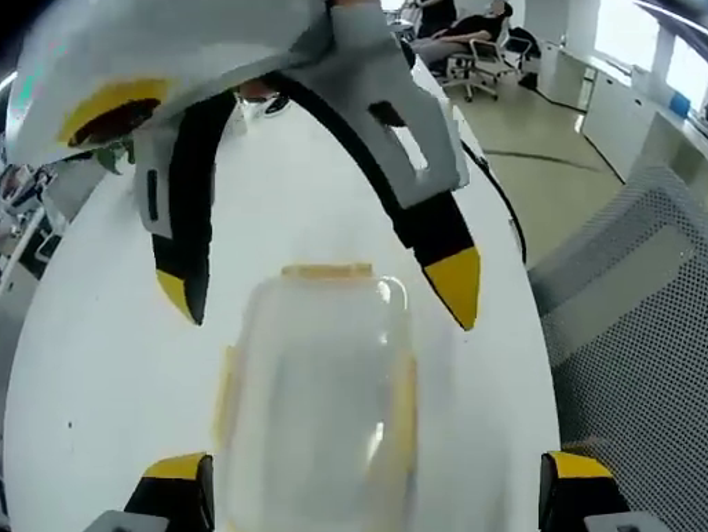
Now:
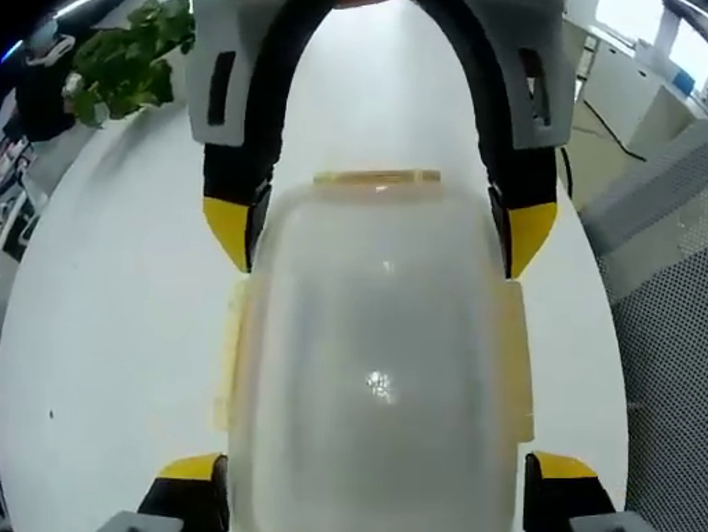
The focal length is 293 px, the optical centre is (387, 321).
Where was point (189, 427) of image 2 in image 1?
[194, 446]
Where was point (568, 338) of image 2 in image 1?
[500, 390]
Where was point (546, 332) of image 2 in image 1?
[478, 386]
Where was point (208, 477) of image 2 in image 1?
on the gripper
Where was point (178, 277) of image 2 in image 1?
[189, 327]
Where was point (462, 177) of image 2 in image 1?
hidden
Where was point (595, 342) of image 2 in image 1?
[529, 393]
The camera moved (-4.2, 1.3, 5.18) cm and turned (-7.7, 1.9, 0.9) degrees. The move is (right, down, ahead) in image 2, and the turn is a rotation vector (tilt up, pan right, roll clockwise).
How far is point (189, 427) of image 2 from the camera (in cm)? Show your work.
In image 1: (194, 446)
Lens distortion: too large to triangulate
Estimated depth ≈ 16.2 cm
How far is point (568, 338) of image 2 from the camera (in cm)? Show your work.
In image 1: (500, 390)
Lens distortion: too large to triangulate
Estimated depth ≈ 17.6 cm
